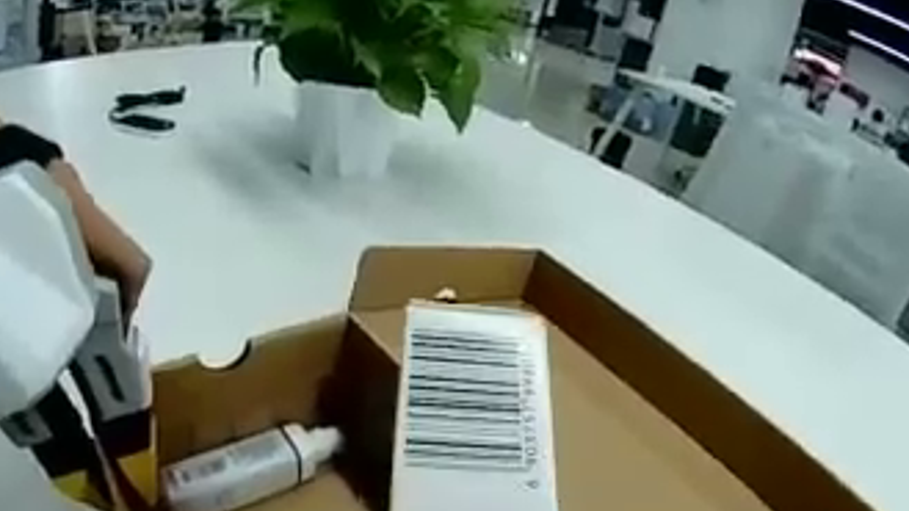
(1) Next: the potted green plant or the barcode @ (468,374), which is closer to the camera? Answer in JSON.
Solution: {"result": "barcode"}
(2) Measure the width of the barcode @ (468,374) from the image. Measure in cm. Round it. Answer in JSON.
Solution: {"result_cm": 2}
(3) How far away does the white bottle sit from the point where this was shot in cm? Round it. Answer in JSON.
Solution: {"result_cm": 29}
